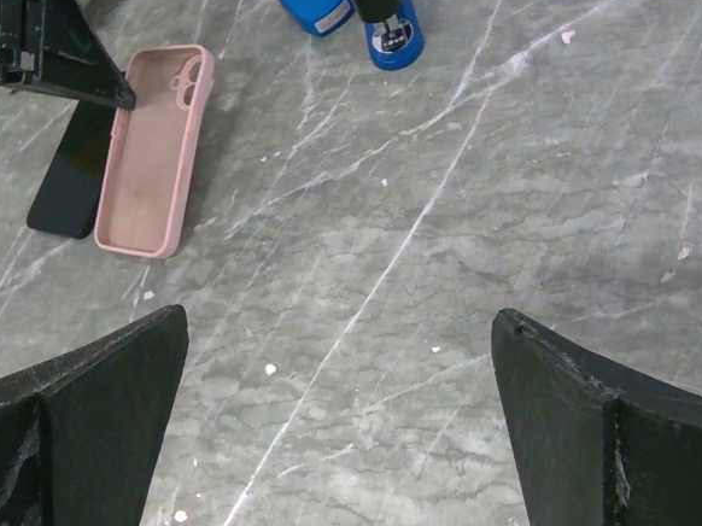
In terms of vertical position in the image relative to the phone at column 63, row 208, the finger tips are further down.
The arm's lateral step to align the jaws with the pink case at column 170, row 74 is 0.13 m to the left.
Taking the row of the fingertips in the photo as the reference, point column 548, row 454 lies below it.
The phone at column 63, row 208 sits 0.35 m from the gripper's fingertips.
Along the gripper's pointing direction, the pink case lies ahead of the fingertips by 0.26 m.
